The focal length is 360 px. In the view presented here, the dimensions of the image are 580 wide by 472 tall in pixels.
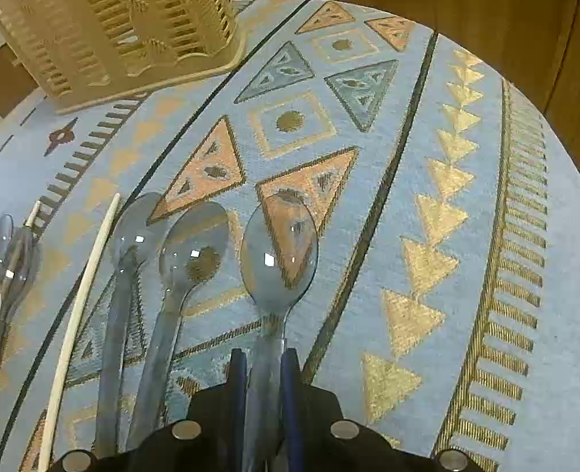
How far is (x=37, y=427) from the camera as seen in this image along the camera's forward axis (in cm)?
12.9

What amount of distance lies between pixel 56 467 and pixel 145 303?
0.356 feet

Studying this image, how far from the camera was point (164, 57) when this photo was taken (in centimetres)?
23.2

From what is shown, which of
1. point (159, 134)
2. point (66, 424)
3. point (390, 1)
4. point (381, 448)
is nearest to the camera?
point (381, 448)

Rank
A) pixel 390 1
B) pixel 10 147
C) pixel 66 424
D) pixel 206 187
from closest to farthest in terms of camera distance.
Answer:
pixel 66 424 < pixel 206 187 < pixel 10 147 < pixel 390 1

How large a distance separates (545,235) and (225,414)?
0.170m

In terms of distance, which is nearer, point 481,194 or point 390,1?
point 481,194

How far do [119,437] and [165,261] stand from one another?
0.291ft

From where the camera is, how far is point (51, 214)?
20.3cm

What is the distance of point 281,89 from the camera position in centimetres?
22.7

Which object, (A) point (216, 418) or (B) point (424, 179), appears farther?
(B) point (424, 179)

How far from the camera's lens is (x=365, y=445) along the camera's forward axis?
0.228 ft

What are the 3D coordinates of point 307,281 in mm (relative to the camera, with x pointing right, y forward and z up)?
(8, 152, -20)

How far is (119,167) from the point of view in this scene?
21.2 cm

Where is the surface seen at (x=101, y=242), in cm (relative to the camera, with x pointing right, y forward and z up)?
(-10.5, 17.8, -0.1)

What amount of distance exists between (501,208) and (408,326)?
0.083 m

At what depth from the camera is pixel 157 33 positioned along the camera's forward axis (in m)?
0.214

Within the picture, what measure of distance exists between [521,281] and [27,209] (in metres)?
0.314

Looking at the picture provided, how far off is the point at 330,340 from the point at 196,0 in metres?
0.225

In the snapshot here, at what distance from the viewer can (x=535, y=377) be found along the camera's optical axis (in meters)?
0.116

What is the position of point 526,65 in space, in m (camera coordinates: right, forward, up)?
(0.340, 0.382, 0.255)

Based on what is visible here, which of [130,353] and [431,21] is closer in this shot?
[130,353]

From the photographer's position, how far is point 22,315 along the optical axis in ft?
0.541
